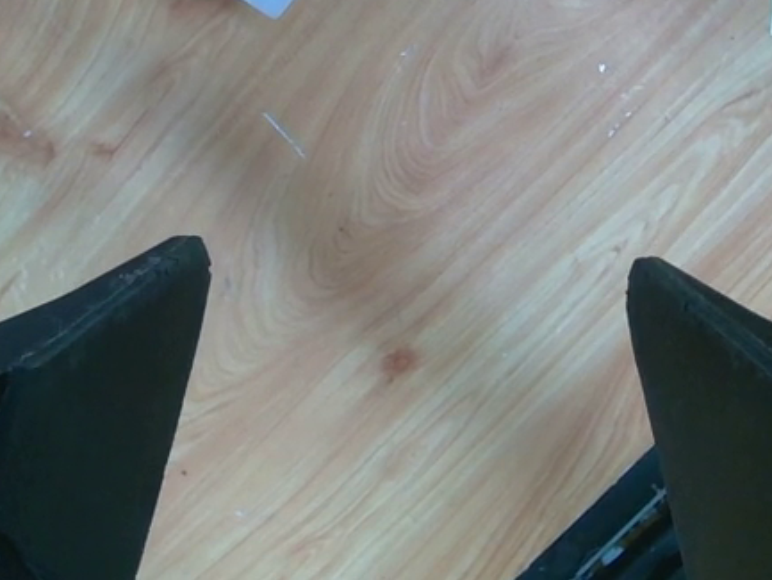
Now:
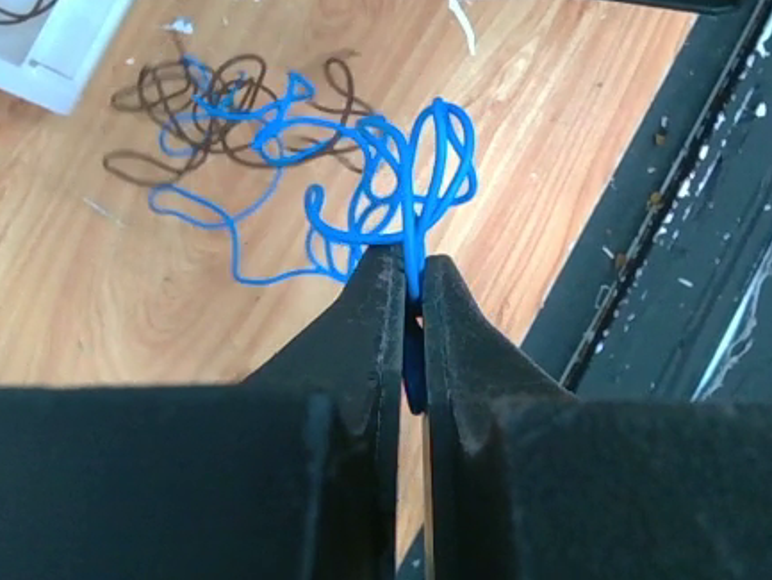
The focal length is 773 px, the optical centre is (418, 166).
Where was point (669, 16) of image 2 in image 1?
out of view
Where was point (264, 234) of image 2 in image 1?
[463, 203]
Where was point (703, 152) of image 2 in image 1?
out of view
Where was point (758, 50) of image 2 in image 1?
out of view
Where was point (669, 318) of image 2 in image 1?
out of view
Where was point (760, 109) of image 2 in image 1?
out of view
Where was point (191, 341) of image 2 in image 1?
[353, 304]
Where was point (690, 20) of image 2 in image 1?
out of view
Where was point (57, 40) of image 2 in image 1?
out of view
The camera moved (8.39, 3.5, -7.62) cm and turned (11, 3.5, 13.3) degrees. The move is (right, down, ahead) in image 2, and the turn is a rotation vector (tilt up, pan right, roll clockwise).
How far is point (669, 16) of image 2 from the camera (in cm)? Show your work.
Same point in image 1: out of view, so can't triangulate
Depth ≈ 41.5 cm
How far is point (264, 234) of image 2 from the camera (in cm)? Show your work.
Same point in image 1: (463, 203)
Lens distortion: small
Without the rotation = (463, 203) rotated by (-11, -3.5, -13.3) degrees = (442, 347)
Disparity in x = 442 - 264 = 178 px
Pixels from centre = 442 - 418 = 24 px
Depth = (focal length * move right - pixels from centre * move ahead) / disparity = (773 * 8.39 - 24 * (-7.62)) / 178 = (6485.47 - (-182.88)) / 178 = 6668.35 / 178 = 37.5 cm
